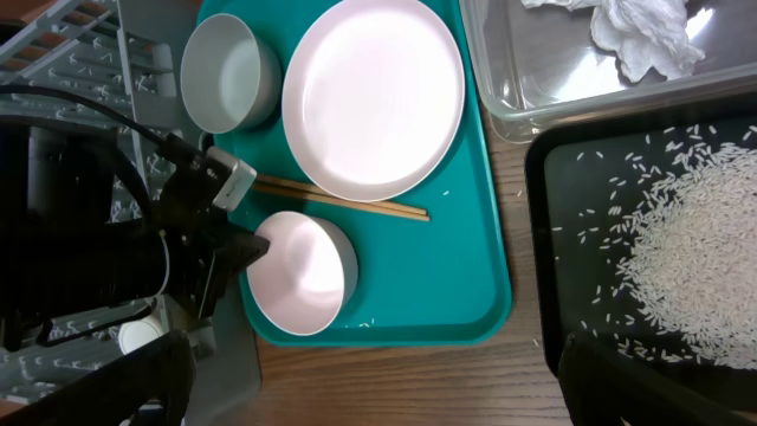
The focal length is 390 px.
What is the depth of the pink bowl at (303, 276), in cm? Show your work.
Real span ≈ 12.0 cm
Edge pixels: (289, 333), (315, 218)
Span in pixels = √((315 − 289)² + (333 − 218)²) = 118 px
Distance from the camera = focal length × real span ÷ span in pixels = 390 × 12.0 ÷ 118 = 39.7 cm
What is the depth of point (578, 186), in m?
0.288
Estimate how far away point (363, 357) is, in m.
0.395
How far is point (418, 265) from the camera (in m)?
0.355
